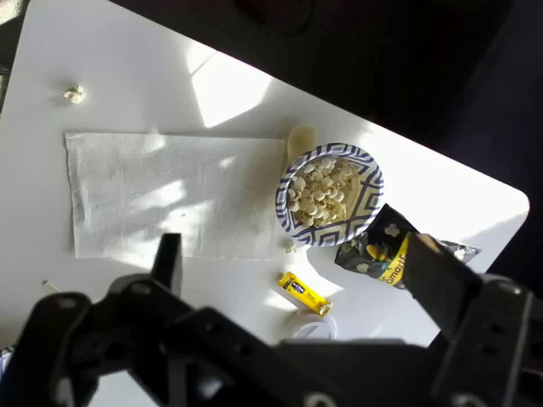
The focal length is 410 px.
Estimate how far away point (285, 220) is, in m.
0.57
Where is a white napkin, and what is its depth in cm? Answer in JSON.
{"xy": [177, 194], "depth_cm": 56.9}
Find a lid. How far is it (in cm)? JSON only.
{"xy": [313, 328], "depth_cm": 68.7}
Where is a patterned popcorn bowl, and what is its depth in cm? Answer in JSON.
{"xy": [369, 194], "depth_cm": 57.7}
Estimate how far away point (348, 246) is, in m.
0.62
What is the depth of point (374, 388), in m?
0.08
